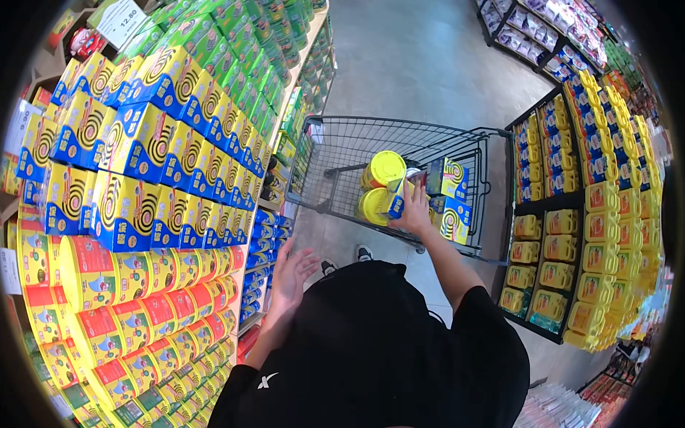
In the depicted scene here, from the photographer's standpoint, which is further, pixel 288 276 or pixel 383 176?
pixel 383 176

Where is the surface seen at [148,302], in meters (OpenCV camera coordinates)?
(-0.452, 0.207, 0.338)

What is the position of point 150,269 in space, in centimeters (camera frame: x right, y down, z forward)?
(-40.4, 11.8, 32.9)

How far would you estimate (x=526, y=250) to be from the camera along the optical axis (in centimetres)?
109.3

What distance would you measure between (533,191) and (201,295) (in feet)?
6.122

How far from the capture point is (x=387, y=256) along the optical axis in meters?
1.426

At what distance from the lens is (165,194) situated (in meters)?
0.350

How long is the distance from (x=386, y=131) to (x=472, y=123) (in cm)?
76.0

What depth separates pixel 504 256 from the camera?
584 millimetres

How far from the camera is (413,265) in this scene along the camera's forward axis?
1383 millimetres

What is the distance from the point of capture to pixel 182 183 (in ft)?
1.305

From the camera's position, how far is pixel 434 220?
2.253 ft

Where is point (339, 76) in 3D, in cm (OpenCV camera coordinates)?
(-2.1, -111.3, 156.0)

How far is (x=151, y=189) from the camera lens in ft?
0.999

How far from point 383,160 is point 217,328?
87.2 cm

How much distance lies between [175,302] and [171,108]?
1.544 ft

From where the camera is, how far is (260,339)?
1.275 feet

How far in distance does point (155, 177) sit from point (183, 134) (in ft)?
0.360

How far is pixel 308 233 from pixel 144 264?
3.973 ft
